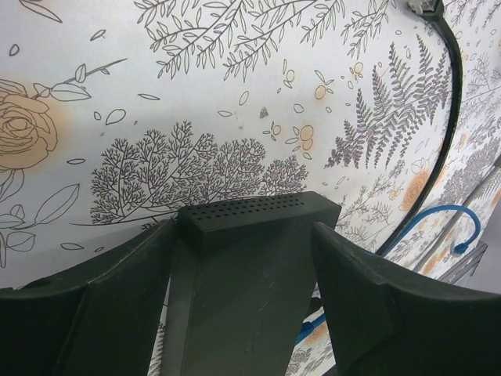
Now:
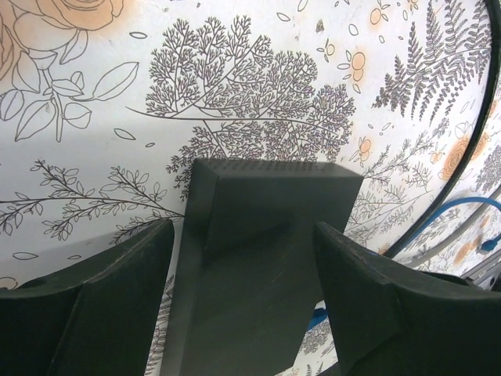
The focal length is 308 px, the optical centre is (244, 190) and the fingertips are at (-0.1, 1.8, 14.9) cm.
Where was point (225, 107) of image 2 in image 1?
[172, 202]
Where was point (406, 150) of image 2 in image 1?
[364, 195]
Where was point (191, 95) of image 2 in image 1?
[137, 199]
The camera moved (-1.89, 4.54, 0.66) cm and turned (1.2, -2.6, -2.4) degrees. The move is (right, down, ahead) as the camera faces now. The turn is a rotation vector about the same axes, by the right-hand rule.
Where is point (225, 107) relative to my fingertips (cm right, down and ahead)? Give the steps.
Same point in image 1: (172, 202)
Lens distortion: small
With the camera's turn undone = (172, 202) rotated by (-1.2, 2.6, 2.4) degrees = (186, 206)
Disparity in y = 206 − 107 = 99 px
Pixels from centre = 206 − 190 = 16 px
Depth = (focal length × move down − pixels from centre × move ahead) ÷ disparity = (308 × 4.54 − 16 × 0.66) ÷ 99 = (1398.32 − 10.56) ÷ 99 = 1387.76 ÷ 99 = 14.0 cm
Right of the camera = (x − centre x) × depth ÷ focal length = (225 − 244) × 14.0 ÷ 308 = -0.9 cm
Down from the camera = (y − centre y) × depth ÷ focal length = (107 − 190) × 14.0 ÷ 308 = -3.8 cm
Offset = (right, down, depth) − fingertips = (-0.9, -3.8, 14.0) − (-0.1, 1.8, 14.9) = (-0.8, -5.6, -0.9) cm
Is that point where the fingertips would close? no
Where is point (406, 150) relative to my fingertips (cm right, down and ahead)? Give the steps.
Same point in image 1: (364, 195)
Lens distortion: small
With the camera's turn undone = (364, 195) rotated by (-1.2, 2.6, 2.4) degrees = (380, 207)
Disparity in y = 207 − 150 = 57 px
Pixels from centre = 207 − 190 = 17 px
Depth = (focal length × move down − pixels from centre × move ahead) ÷ disparity = (308 × 4.54 − 17 × 0.66) ÷ 57 = (1398.32 − 11.22) ÷ 57 = 1387.1 ÷ 57 = 24.3 cm
Right of the camera ≈ 12.9 cm
Down from the camera ≈ -3.2 cm
Offset = (right, down, depth) − fingertips = (12.9, -3.2, 24.3) − (-0.1, 1.8, 14.9) = (13.0, -5.0, 9.4) cm
Is that point where the fingertips would close? no
